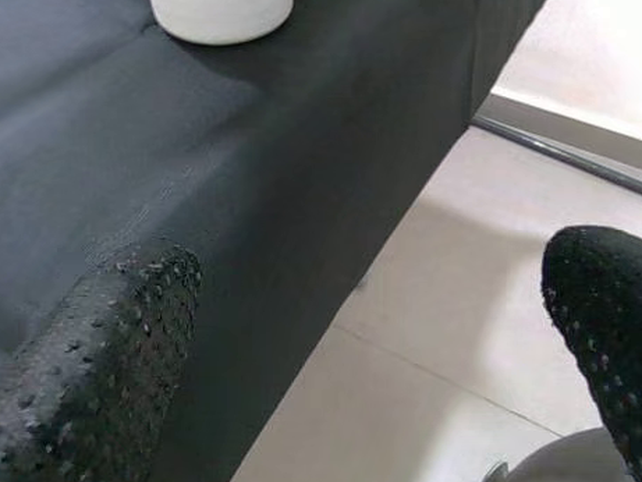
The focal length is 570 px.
Question: In this picture, how far from the camera is pixel (173, 372)? Reply in plain English.
Answer: Seen from the camera, pixel (173, 372) lies at a depth of 8.5 centimetres.

Question: Assess if pixel (357, 39) is at a larger distance from the camera than pixel (588, 297). Answer yes or no.
Answer: Yes.

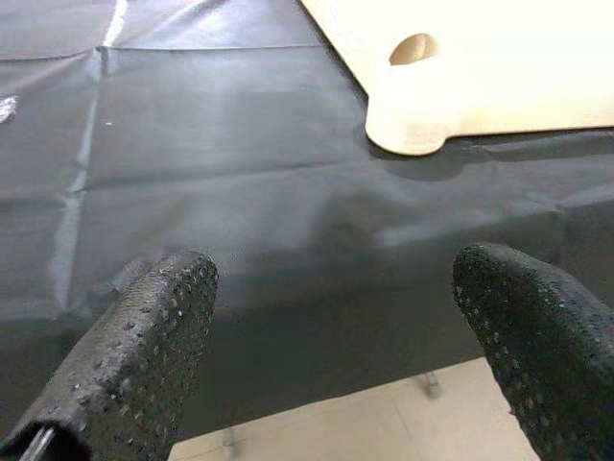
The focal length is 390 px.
Question: In this picture, how far from the camera is pixel (510, 404)? Reply in plain English.
Answer: Seen from the camera, pixel (510, 404) lies at a depth of 7.4 centimetres.

Question: Assess if pixel (445, 159) is at a larger distance from the camera than pixel (329, 270). Answer yes or no.
Answer: Yes.

